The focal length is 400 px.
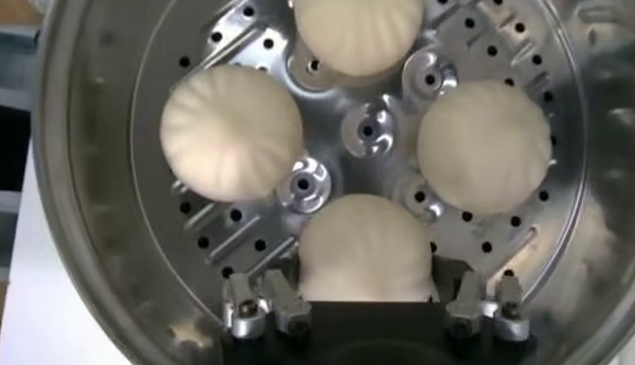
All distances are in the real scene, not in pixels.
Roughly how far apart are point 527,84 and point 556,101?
0.022 meters

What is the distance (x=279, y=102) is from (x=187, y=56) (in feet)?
0.262

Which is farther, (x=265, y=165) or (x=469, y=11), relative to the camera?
(x=469, y=11)

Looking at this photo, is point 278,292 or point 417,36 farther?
point 417,36

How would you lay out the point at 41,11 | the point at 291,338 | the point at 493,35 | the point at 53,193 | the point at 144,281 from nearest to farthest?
the point at 291,338 < the point at 53,193 < the point at 144,281 < the point at 493,35 < the point at 41,11

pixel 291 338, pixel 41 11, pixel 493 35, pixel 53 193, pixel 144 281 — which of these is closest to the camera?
pixel 291 338

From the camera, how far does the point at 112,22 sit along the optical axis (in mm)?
205

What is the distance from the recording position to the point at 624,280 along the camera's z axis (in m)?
0.174

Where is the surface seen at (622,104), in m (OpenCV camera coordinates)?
(0.164, -0.042, 0.199)

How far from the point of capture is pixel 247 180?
0.674ft

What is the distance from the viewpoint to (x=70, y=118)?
0.187 metres

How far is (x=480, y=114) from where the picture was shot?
0.658ft

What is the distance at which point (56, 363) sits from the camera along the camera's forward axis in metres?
0.394

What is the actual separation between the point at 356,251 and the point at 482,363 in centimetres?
10.1

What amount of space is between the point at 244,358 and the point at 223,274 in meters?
0.116

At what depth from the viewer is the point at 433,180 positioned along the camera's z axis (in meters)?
0.224

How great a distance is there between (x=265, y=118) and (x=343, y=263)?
8.8 cm

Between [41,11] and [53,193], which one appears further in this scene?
[41,11]

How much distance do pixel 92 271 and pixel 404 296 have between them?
14.8 centimetres

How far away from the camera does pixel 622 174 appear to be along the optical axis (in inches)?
7.74

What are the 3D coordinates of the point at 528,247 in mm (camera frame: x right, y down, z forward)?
(133, 41, 240)

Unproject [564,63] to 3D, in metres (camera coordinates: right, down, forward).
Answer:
(0.155, -0.075, 0.235)

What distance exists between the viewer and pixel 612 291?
0.175m
